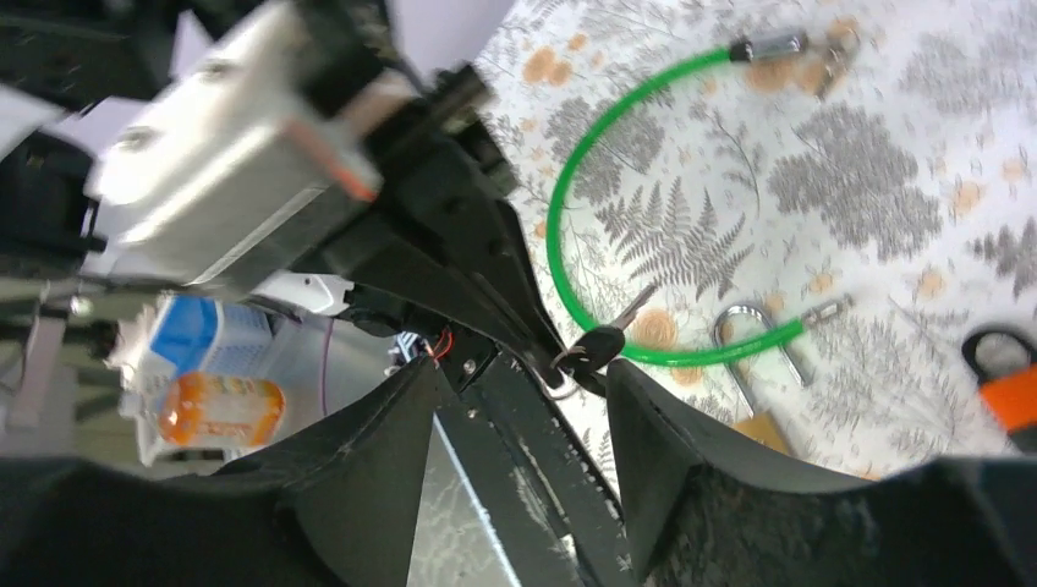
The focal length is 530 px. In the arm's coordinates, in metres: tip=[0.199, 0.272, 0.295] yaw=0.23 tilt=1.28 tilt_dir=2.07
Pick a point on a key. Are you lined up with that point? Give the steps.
Key: pixel (596, 349)
Where the gripper would land if lowered straight down: (804, 421)
Error right in the image ~ -0.017 m
Error up in the image ~ 0.016 m
Image right, in the arm's axes = (cos(yaw), sin(yaw)) = (cos(0.23), sin(0.23)) = (0.974, 0.228)
Image up, in the arm's axes = (-sin(yaw), cos(yaw)) = (-0.228, 0.974)
Move = error right * image right + error up * image up = -0.017 * (0.974, 0.228) + 0.016 * (-0.228, 0.974) = (-0.020, 0.012) m
Target = tip + move = (0.199, 0.272) + (-0.020, 0.012) = (0.179, 0.284) m
Length of the move = sqrt((-0.020)**2 + 0.012**2) = 0.023 m
Lined up (within 0.02 m)? 0.023 >= 0.02, so no
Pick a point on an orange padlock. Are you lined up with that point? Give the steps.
Orange padlock: pixel (1009, 391)
Where the gripper would land if lowered straight down: (804, 421)
Error right in the image ~ 0.108 m
Error up in the image ~ 0.009 m
Image right, in the arm's axes = (cos(yaw), sin(yaw)) = (cos(0.23), sin(0.23)) = (0.974, 0.228)
Image up, in the arm's axes = (-sin(yaw), cos(yaw)) = (-0.228, 0.974)
Move = error right * image right + error up * image up = 0.108 * (0.974, 0.228) + 0.009 * (-0.228, 0.974) = (0.103, 0.033) m
Target = tip + move = (0.199, 0.272) + (0.103, 0.033) = (0.302, 0.305) m
Length of the move = sqrt(0.103**2 + 0.033**2) = 0.108 m
Lined up (within 0.02 m)? 0.108 >= 0.02, so no
